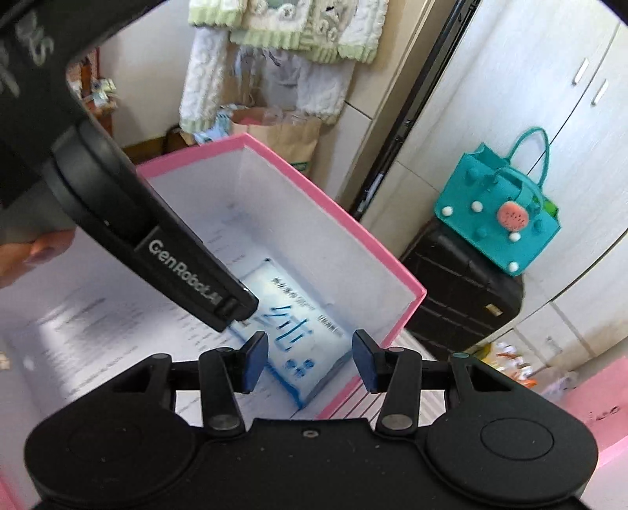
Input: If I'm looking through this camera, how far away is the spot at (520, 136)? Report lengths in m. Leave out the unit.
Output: 0.582
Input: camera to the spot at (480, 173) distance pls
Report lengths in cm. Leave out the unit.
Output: 57.1
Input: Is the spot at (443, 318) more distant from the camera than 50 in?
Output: No.
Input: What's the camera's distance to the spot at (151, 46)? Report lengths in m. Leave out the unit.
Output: 0.795
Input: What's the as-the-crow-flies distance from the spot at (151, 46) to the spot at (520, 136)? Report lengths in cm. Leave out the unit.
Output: 136.0
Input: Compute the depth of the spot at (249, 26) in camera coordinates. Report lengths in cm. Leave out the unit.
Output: 50.1
